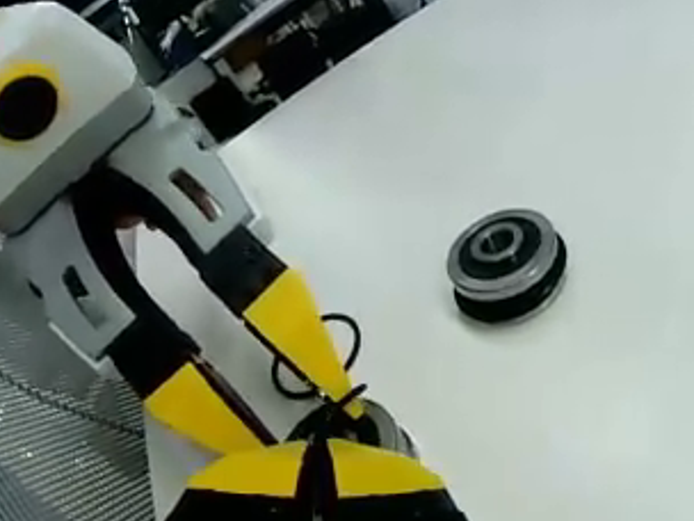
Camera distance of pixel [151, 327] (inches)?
5.5 inches.
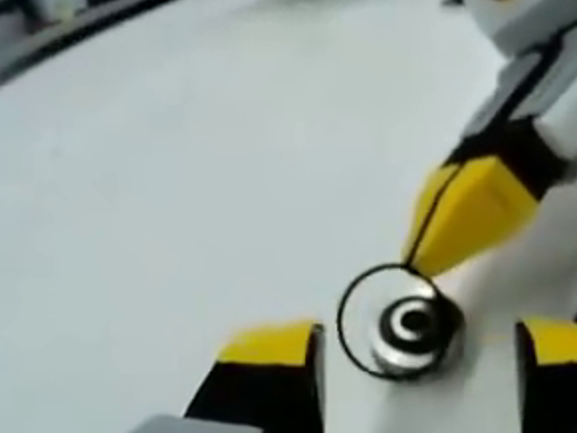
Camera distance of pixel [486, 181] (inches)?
5.2 inches.
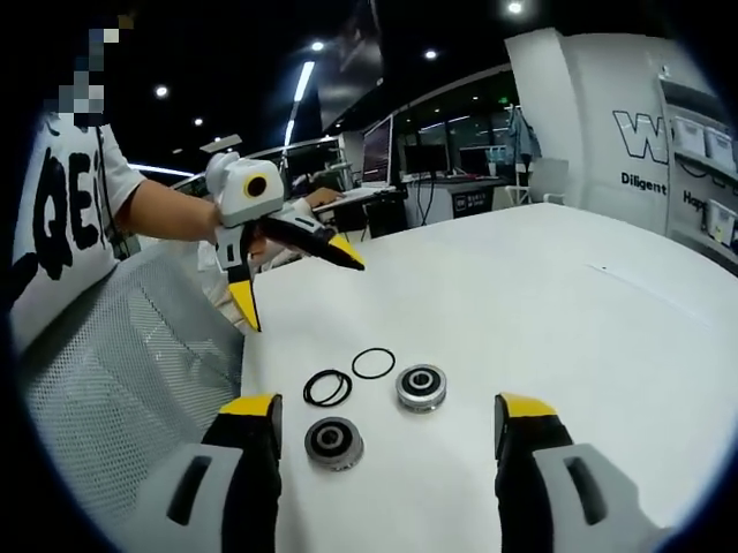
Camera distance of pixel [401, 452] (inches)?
5.7 inches.
